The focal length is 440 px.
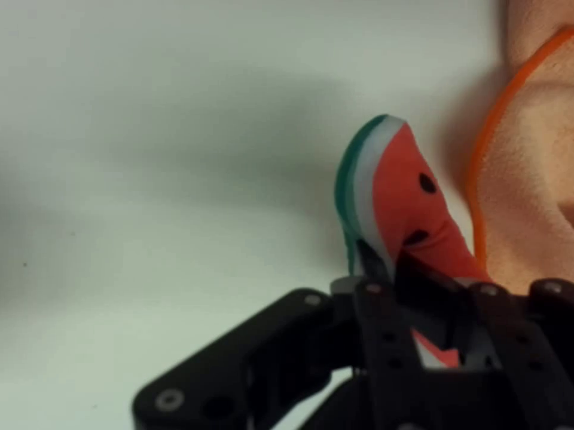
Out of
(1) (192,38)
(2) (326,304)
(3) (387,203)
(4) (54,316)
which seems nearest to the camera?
(2) (326,304)

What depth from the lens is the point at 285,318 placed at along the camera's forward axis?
11.2 cm

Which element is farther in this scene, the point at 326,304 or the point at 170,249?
the point at 170,249

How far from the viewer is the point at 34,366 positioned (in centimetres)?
22.5

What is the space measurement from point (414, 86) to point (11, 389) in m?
0.255

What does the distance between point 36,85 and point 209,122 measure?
0.075 m

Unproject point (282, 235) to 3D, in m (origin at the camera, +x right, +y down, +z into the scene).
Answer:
(-0.002, 0.010, 0.227)

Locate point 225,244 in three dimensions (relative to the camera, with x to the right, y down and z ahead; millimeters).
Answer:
(-31, 15, 224)

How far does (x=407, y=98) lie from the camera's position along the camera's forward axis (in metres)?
0.219

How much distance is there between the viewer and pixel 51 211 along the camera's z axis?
20.7 centimetres

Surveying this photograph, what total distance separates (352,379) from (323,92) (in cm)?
15.1

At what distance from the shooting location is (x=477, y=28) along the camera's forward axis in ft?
0.707

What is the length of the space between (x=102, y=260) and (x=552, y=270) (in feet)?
0.722

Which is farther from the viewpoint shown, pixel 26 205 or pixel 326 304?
pixel 26 205

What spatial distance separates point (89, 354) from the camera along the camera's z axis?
0.227m

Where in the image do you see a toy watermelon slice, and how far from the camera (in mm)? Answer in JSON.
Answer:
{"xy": [409, 190], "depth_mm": 158}

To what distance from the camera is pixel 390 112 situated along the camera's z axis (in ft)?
0.720

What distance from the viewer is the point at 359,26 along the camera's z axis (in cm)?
20.7
